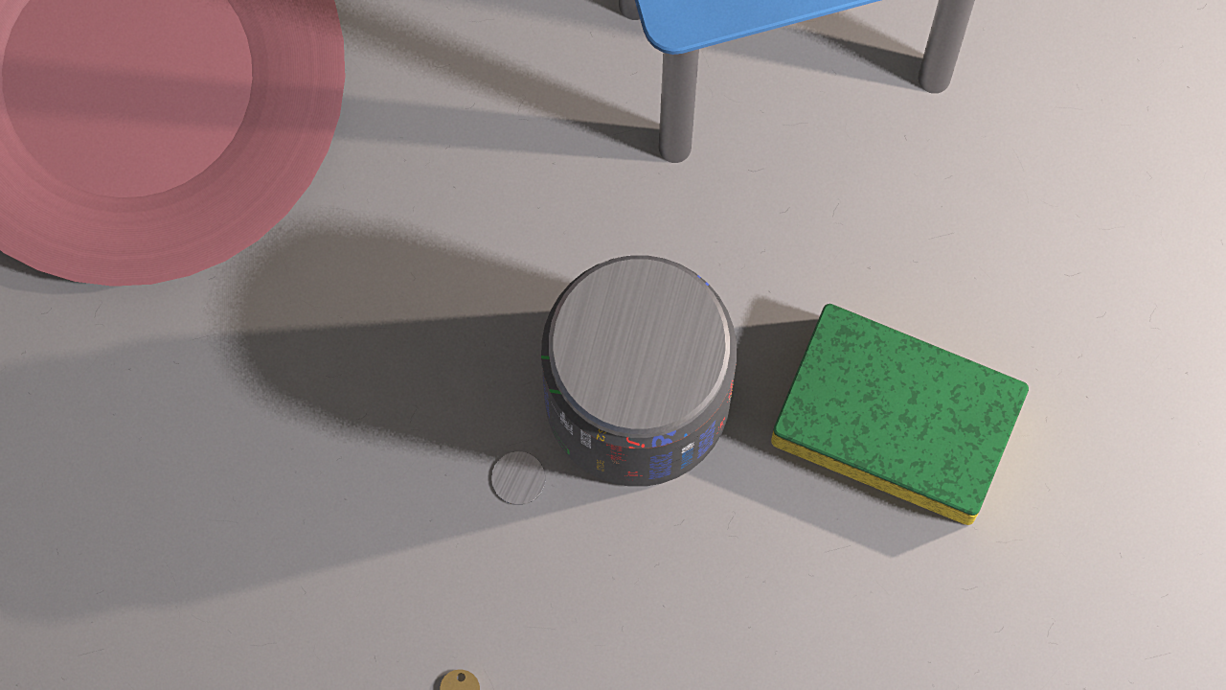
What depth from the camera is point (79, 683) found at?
2373 mm

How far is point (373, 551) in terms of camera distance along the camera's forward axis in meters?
2.38

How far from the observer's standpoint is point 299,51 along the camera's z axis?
241.0cm

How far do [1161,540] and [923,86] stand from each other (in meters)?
0.24

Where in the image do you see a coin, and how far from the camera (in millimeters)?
[518, 478], 2387 millimeters

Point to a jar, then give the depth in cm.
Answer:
(638, 370), 224.9 cm

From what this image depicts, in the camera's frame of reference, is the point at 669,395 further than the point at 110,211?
No

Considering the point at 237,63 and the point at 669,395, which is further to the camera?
the point at 237,63

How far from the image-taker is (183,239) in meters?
2.39

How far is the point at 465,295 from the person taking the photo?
2.40 metres

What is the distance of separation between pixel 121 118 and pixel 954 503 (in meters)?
0.43

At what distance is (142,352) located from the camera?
7.868ft

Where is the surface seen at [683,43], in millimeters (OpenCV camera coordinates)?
(29, -126, 2174)

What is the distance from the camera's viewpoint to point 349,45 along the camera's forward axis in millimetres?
2422

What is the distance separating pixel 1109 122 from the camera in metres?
2.42

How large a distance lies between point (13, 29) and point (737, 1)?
41.0cm

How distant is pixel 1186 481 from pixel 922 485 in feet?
0.43

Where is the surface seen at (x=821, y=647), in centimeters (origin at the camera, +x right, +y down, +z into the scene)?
(9.5, 13.8, 237.6)
